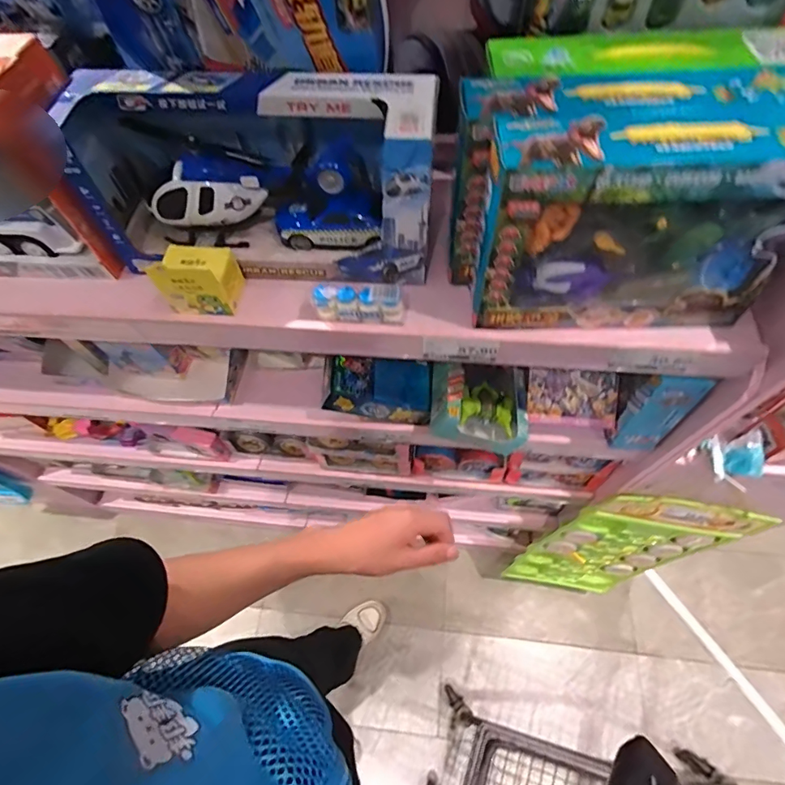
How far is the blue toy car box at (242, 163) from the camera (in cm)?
53.0
